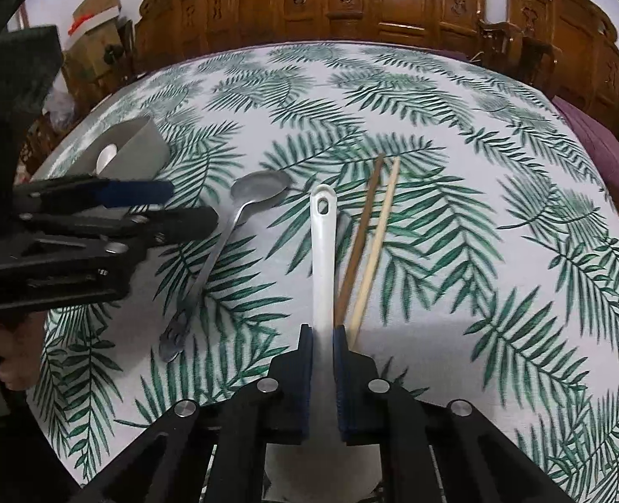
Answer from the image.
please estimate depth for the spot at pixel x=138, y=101 approx. 46.7 centimetres
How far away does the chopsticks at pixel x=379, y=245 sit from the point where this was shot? approx. 16.1 centimetres
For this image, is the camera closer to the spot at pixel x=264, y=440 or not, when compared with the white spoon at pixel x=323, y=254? yes
